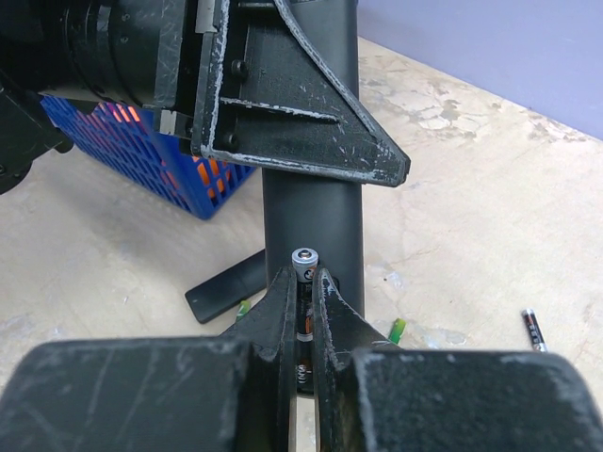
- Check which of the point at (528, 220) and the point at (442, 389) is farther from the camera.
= point at (528, 220)
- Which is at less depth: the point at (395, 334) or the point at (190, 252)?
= point at (395, 334)
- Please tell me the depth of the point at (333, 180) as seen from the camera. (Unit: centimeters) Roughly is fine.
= 16
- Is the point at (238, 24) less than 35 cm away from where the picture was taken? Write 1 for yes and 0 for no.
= 1
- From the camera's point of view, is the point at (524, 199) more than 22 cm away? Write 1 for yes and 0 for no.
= 1
